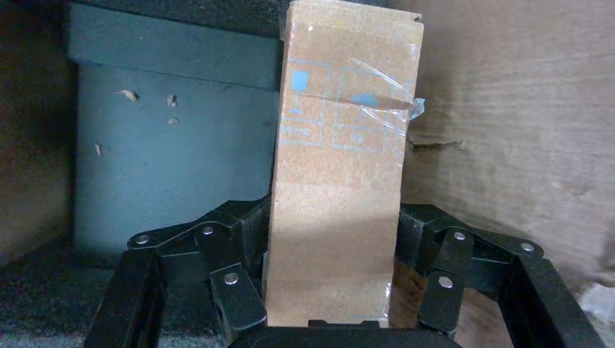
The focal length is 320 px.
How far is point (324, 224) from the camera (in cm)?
12.4
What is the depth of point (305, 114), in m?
0.119
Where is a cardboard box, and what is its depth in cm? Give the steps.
Position in the image: (353, 41)
Opposite edges: (276, 160), (401, 171)
Size in pixels = √((401 - 276)² + (171 - 160)²) = 125 px
Actual size ≈ 5.0 cm
Depth = focal length · actual size / size in pixels = 320 · 5.0 / 125 = 12.8 cm
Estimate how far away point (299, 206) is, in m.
0.122
